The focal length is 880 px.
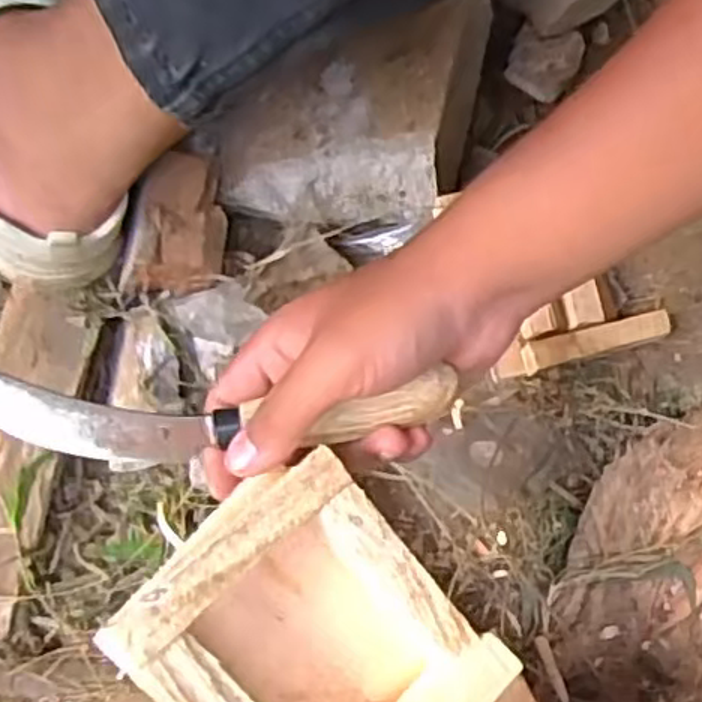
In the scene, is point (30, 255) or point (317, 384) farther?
point (30, 255)

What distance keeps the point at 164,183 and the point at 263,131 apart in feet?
0.239

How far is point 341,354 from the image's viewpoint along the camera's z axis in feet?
1.122

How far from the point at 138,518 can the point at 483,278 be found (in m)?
0.339

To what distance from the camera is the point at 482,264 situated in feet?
1.133

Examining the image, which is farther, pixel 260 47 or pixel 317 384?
pixel 260 47

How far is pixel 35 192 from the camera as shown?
51.2 centimetres

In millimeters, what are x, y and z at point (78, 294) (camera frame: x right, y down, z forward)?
(-168, -32, 596)

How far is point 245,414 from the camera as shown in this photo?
1.252 ft

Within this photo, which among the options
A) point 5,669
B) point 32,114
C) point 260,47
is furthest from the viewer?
point 5,669

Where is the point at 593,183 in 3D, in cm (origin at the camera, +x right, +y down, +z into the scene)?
(9.2, -6.2, 33.1)

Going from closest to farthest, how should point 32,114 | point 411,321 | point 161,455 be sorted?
1. point 411,321
2. point 161,455
3. point 32,114

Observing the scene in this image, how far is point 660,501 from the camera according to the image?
517 millimetres

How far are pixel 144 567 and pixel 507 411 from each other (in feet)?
0.842

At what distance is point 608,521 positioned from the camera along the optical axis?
1.683 feet

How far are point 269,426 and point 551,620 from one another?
0.249m

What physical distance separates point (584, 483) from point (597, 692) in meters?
0.134

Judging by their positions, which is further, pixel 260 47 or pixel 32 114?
pixel 32 114

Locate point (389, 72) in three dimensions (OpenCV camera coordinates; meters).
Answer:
(0.027, -0.165, 0.559)

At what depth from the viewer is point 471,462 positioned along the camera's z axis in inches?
21.60

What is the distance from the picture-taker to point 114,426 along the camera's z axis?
1.268 feet

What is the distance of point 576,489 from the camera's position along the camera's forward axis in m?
0.555

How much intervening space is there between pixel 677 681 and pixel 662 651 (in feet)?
0.065
